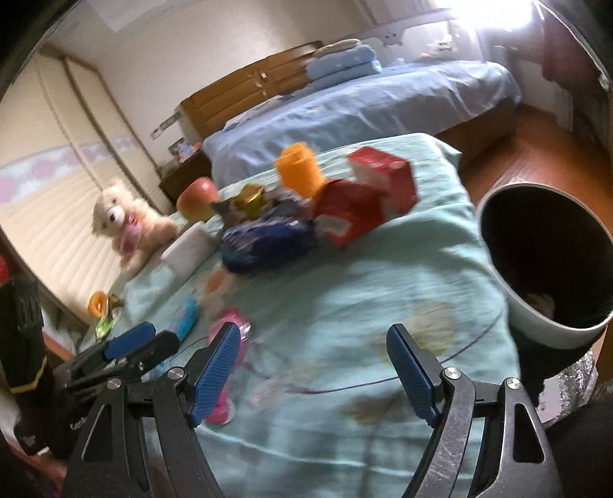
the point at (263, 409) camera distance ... 143 millimetres
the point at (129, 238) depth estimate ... 407 millimetres
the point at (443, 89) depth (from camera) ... 602 millimetres
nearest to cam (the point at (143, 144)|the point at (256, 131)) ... the point at (256, 131)
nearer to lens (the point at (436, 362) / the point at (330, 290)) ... the point at (436, 362)
